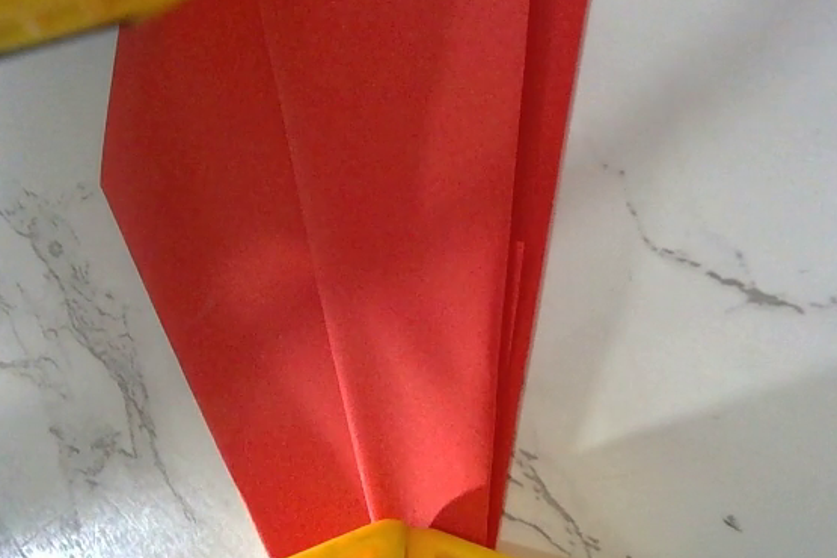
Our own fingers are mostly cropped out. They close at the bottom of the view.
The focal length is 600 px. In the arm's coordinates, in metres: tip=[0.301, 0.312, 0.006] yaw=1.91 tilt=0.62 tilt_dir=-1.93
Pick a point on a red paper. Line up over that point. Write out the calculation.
Red paper: pixel (323, 124)
Spot straight below the gripper: (414, 553)
Gap right in the picture ≈ -0.014 m
Gap up in the picture ≈ 0.069 m
Picture right, in the arm's axes = (cos(yaw), sin(yaw)) = (cos(1.91), sin(1.91)) = (-0.333, 0.943)
Picture up, in the arm's axes = (-sin(yaw), cos(yaw)) = (-0.943, -0.333)
Move = gap right · picture right + gap up · picture up = -0.014 · (-0.333, 0.943) + 0.069 · (-0.943, -0.333) = (-0.060, -0.036) m
New position = tip + move = (0.301, 0.312) + (-0.060, -0.036) = (0.241, 0.276) m
Distance to move = √((-0.060)² + (-0.036)²) = 0.070 m
Lined up before moving (within 0.02 m)? 0.070 ≥ 0.02, so no
